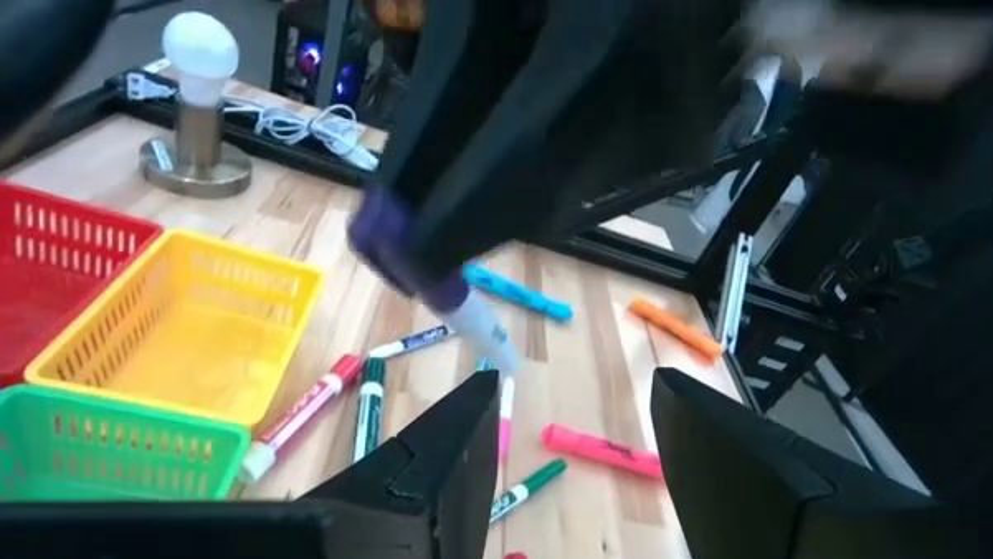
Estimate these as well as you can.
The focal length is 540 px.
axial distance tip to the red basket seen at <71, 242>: 27.3 cm
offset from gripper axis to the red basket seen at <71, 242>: left by 34.1 cm / down by 3.3 cm
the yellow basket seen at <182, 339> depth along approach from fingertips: 25.3 cm
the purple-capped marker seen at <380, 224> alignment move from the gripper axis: left by 4.2 cm / up by 3.2 cm
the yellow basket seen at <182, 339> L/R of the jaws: left
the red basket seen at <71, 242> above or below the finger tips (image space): above
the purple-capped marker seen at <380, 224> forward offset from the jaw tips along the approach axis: 1.6 cm
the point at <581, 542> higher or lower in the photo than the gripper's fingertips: lower
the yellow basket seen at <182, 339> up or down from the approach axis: down
